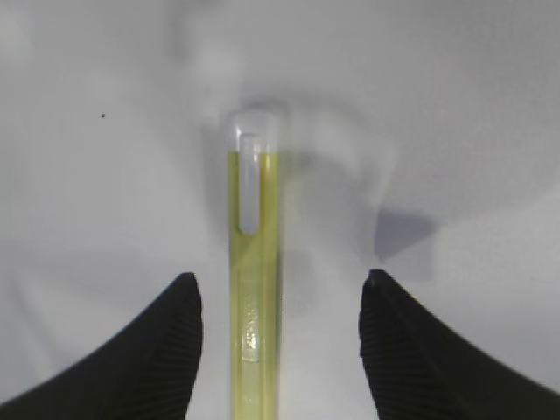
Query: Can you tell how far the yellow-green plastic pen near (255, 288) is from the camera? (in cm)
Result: 14.4
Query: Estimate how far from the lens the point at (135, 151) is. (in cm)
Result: 14.5
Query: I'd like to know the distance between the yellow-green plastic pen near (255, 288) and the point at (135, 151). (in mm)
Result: 61
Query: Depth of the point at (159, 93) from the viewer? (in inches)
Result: 5.5
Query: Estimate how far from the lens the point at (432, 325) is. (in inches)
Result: 3.4
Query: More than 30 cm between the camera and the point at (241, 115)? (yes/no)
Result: No.
